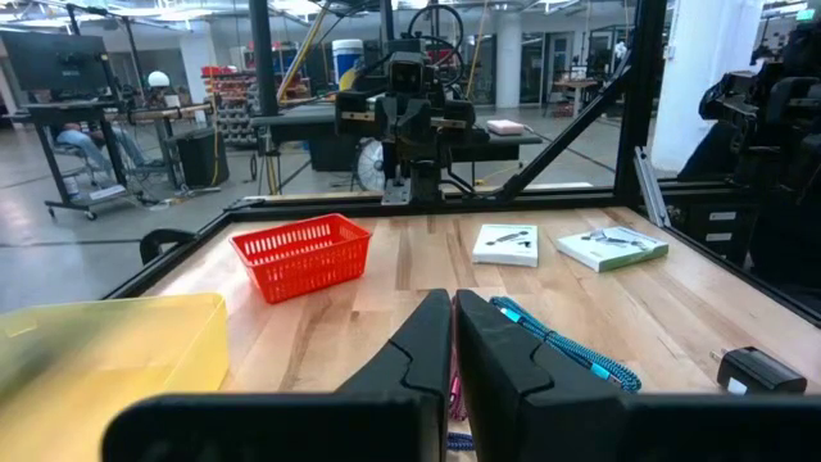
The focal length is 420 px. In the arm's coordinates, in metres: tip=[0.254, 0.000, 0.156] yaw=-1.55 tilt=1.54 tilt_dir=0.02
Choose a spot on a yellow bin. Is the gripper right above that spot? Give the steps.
Yellow bin: at (95, 354)
Going straight down, the gripper lands: below the image
Gap right in the image ≈ -0.316 m
Gap up in the image ≈ 0.217 m
Image right, in the arm's axes = (cos(yaw), sin(yaw)) = (cos(-1.55), sin(-1.55)) = (0.021, -1.000)
Image up, in the arm's axes = (-sin(yaw), cos(yaw)) = (1.000, 0.021)
Move = gap right × image right + gap up × image up = -0.316 × (0.021, -1.000) + 0.217 × (1.000, 0.021) = (0.210, 0.321) m
Goal = tip + move = (0.254, 0.000) + (0.210, 0.321) = (0.464, 0.321) m
Distance to move = √(0.210² + 0.321²) = 0.384 m
Lined up (within 0.02 m)? 0.384 ≥ 0.02, so no
